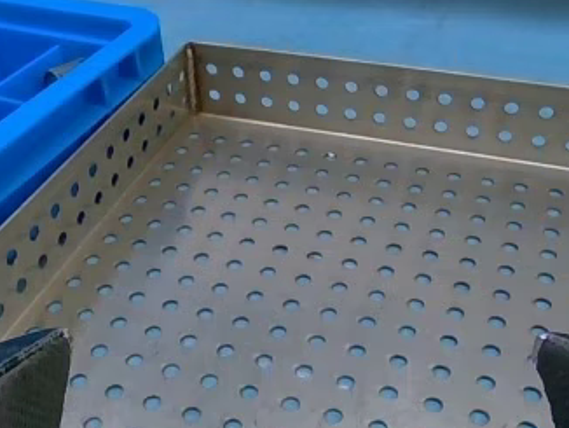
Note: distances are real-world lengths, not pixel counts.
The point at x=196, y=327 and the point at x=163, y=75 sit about 0.142 m from each other.
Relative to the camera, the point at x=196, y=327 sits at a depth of 0.256 m.
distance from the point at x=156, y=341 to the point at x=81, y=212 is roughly 0.076 m
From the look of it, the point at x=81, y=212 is 0.292 m from the camera.
